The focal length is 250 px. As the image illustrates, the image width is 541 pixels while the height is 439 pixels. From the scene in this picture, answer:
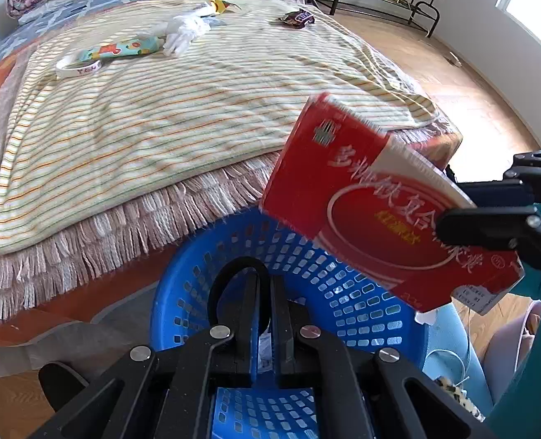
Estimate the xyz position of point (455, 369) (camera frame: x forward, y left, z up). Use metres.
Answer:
(0.401, -0.438, -0.352)

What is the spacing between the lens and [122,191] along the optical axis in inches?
5.96

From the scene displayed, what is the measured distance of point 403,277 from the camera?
132 millimetres

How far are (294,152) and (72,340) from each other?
1.547 feet

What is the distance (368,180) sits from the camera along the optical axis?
0.110 meters

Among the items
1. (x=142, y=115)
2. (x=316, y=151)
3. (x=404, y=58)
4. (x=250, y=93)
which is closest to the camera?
(x=316, y=151)

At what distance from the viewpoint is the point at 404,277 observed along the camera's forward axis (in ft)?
0.432

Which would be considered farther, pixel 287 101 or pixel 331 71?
pixel 331 71

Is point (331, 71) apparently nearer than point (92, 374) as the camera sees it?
Yes

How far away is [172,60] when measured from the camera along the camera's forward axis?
0.231 metres

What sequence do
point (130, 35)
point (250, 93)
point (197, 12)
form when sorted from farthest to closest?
point (197, 12) > point (130, 35) > point (250, 93)

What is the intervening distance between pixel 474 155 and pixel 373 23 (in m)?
1.442

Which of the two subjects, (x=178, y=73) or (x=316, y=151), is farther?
(x=178, y=73)

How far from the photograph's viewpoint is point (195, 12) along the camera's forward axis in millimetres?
273

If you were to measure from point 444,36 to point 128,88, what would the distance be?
3252 millimetres

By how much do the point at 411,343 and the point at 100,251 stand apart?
0.920 ft

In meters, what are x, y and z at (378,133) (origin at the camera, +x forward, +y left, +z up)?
(0.097, -0.046, 0.036)

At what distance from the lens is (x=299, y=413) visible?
23.9 cm

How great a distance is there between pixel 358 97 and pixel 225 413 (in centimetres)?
36.6

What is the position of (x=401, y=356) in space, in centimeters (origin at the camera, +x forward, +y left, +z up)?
(6.3, -4.1, -4.2)

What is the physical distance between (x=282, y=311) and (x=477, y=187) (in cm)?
11.2

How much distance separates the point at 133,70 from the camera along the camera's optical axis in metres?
0.210

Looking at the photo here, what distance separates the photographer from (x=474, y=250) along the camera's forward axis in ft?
0.323
